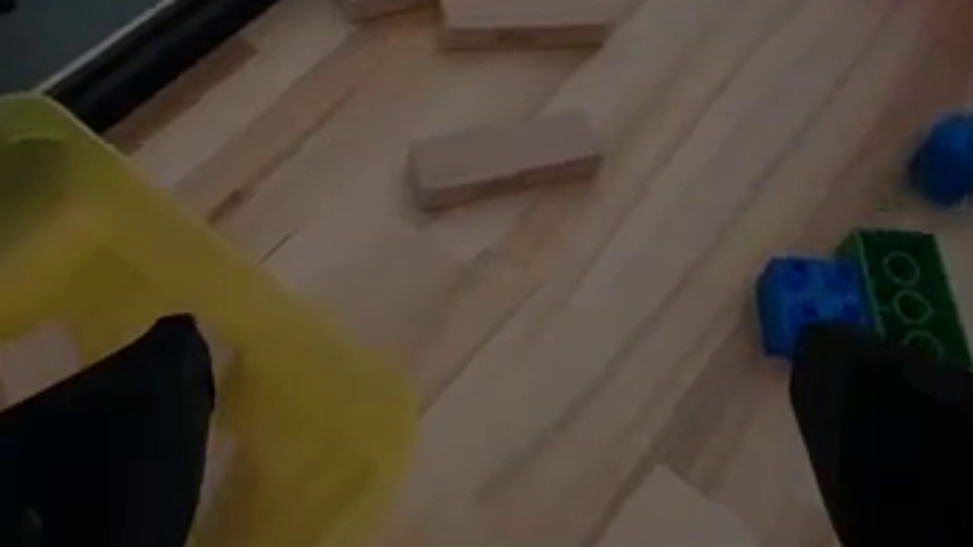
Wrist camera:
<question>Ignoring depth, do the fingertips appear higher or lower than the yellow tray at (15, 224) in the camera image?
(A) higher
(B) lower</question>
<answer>(B)</answer>
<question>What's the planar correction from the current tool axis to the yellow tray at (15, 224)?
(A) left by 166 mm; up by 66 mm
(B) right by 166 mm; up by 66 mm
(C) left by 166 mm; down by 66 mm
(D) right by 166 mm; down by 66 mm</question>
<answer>(C)</answer>
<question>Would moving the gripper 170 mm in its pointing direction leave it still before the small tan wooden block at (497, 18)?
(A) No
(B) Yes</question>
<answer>(B)</answer>
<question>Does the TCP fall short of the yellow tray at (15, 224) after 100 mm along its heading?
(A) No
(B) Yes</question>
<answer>(B)</answer>
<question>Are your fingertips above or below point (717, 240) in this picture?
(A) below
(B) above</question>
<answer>(A)</answer>
